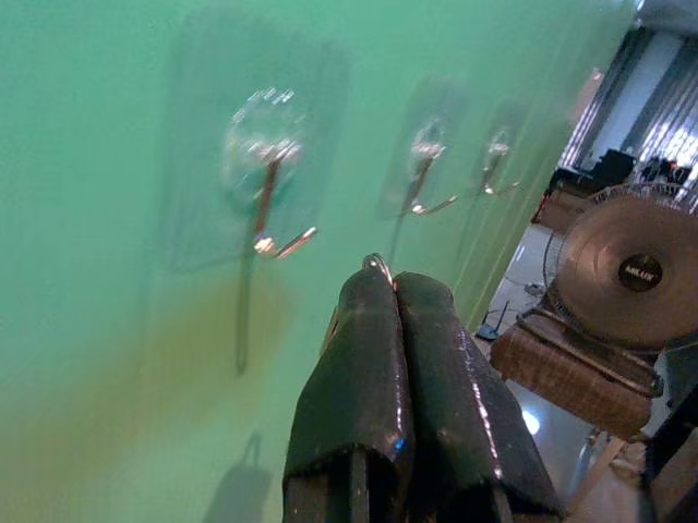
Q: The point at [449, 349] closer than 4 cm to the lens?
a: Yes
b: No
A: b
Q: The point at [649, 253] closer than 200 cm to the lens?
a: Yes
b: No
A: a
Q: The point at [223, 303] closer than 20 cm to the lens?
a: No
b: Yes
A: b
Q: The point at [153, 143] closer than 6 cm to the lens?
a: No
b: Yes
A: a
